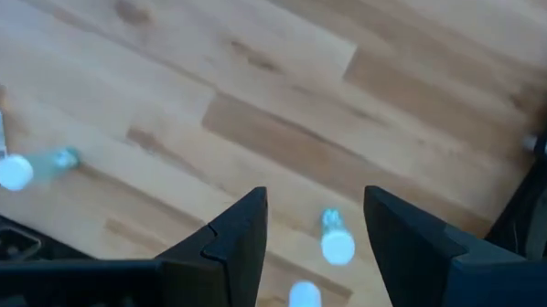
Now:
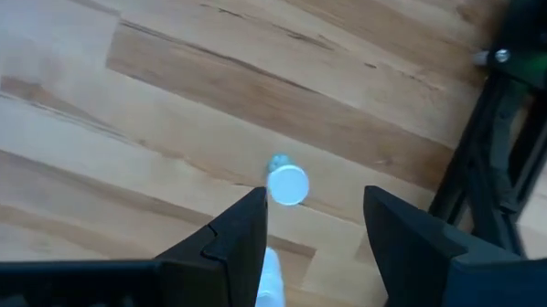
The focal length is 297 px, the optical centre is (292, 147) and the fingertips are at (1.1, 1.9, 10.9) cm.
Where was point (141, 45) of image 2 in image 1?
[229, 111]
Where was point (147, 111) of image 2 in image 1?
[228, 163]
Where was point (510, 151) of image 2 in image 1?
out of view
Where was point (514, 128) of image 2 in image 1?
out of view
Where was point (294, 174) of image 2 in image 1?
[343, 241]
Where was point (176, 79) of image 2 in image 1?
[254, 140]
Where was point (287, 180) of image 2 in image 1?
[337, 243]
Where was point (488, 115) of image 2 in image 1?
[531, 198]
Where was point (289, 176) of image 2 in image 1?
[339, 242]
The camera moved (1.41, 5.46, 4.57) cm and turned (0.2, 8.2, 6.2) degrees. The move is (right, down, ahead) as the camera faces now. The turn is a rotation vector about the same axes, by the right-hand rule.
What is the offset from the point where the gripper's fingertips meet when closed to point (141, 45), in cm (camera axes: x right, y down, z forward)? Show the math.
In image 1: (229, 111)
Lens distortion: small
Corrected for the turn = (229, 111) rotated by (-0.2, -8.2, -6.2) degrees = (179, 120)
Parallax in y = 120 - 45 = 75 px
Pixels from centre = 120 - 147 = -27 px
Depth = (focal length · move down - pixels from centre · move ahead) / parallax = (297 · 5.46 - (-27) · 4.57) / 75 = (1621.62 - (-123.39)) / 75 = 1745.01 / 75 = 23.3 cm
Right of the camera ≈ -12.0 cm
Down from the camera ≈ -8.1 cm
From the fingertips = (right, down, depth) - fingertips = (-12.0, -8.1, 23.3) - (1.1, 1.9, 10.9) = (-13.1, -10.0, 12.4) cm
Is that point where the fingertips would close? no
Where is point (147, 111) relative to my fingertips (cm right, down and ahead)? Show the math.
In image 1: (228, 163)
Lens distortion: small
Corrected for the turn = (228, 163) rotated by (-0.2, -8.2, -6.2) degrees = (184, 174)
Parallax in y = 174 - 111 = 63 px
Pixels from centre = 174 - 147 = 27 px
Depth = (focal length · move down - pixels from centre · move ahead) / parallax = (297 · 5.46 - 27 · 4.57) / 63 = (1621.62 - 123.39) / 63 = 1498.23 / 63 = 23.8 cm
Right of the camera = (x - centre x) · depth / focal length = (147 - 292) · 23.8 / 297 = -11.6 cm
Down from the camera = (y - centre y) · depth / focal length = (111 - 147) · 23.8 / 297 = -2.9 cm
From the fingertips = (right, down, depth) - fingertips = (-11.6, -2.9, 23.8) - (1.1, 1.9, 10.9) = (-12.7, -4.8, 12.9) cm
Is that point where the fingertips would close? no
